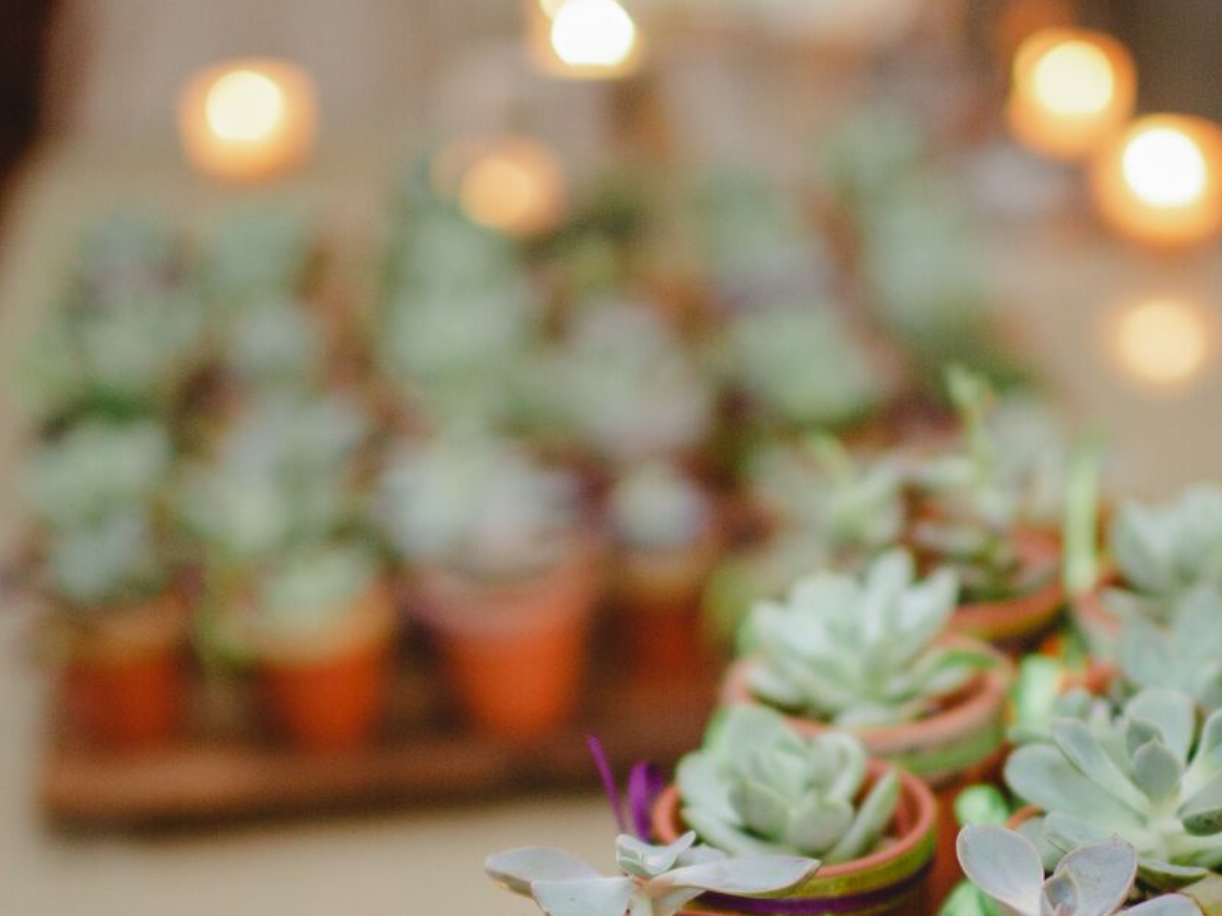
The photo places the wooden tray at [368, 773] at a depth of 95.6 cm.
